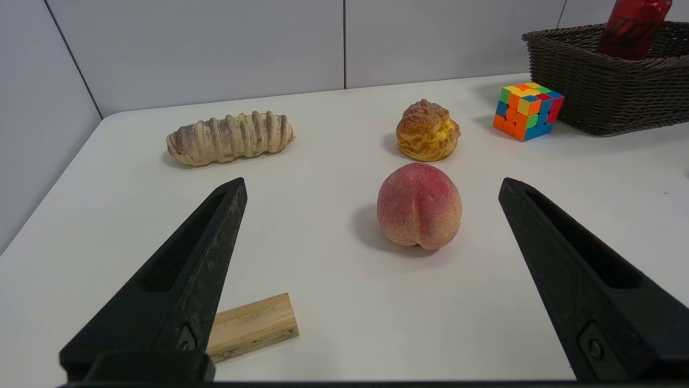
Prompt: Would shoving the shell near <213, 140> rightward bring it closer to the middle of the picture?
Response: yes

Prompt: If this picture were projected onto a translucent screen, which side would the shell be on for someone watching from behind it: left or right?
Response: right

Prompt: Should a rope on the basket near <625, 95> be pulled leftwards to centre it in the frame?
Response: yes

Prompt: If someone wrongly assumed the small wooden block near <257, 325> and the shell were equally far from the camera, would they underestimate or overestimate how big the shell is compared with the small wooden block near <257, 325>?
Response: underestimate

